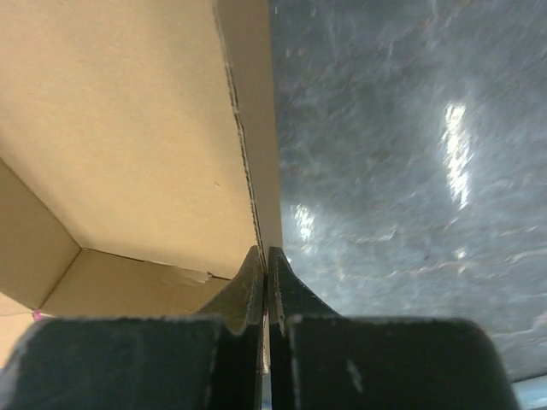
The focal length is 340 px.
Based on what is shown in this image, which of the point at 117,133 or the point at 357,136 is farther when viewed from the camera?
the point at 357,136

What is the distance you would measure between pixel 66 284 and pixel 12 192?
0.084 m

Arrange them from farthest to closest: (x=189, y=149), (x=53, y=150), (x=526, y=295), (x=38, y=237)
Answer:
(x=526, y=295), (x=38, y=237), (x=53, y=150), (x=189, y=149)

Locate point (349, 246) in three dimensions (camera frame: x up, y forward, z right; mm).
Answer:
(-38, 311, 72)

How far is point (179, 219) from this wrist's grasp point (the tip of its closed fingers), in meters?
0.090

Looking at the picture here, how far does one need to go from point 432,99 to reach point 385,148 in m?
0.048

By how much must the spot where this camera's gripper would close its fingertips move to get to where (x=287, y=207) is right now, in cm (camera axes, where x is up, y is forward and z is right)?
(2.0, 16.9, 1.7)

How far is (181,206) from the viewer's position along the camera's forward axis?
205 mm

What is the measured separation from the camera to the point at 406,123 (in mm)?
255

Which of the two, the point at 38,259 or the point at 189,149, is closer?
the point at 189,149

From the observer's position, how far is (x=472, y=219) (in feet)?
0.863

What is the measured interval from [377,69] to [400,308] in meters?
0.215

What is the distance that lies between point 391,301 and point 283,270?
24.2 cm

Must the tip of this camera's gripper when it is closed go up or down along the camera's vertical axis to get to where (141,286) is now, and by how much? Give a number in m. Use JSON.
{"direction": "down", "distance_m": 0.042}

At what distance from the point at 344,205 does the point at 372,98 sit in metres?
0.093

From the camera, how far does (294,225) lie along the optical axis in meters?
0.323

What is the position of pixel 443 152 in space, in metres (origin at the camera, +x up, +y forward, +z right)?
(0.041, 0.253, 0.130)

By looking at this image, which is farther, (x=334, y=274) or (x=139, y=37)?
(x=334, y=274)

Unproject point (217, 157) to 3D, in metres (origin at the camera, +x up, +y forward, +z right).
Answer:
(0.024, 0.167, -0.027)

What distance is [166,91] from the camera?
0.483 ft

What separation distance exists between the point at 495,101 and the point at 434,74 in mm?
45

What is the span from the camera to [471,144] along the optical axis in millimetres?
244

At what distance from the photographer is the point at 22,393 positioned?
2.9 cm

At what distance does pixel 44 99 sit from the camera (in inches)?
6.78

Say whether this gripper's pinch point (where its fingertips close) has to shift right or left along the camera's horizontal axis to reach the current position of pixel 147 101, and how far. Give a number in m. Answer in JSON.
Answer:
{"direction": "left", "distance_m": 0.056}

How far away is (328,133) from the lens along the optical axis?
0.279 metres

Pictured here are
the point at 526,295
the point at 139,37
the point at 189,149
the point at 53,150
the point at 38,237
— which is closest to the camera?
the point at 139,37
